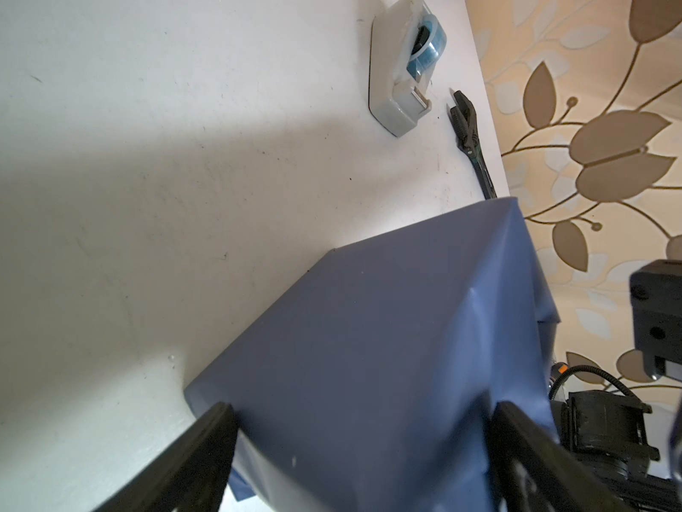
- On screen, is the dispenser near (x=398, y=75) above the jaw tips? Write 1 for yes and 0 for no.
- 1.
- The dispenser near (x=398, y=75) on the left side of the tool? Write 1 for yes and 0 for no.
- 0
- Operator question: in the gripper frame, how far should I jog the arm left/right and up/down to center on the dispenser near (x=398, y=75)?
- Right 3.6 centimetres, up 11.0 centimetres.
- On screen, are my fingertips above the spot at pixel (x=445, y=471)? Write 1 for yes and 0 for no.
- 1.
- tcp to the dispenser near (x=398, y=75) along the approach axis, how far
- Approximately 24.9 centimetres.
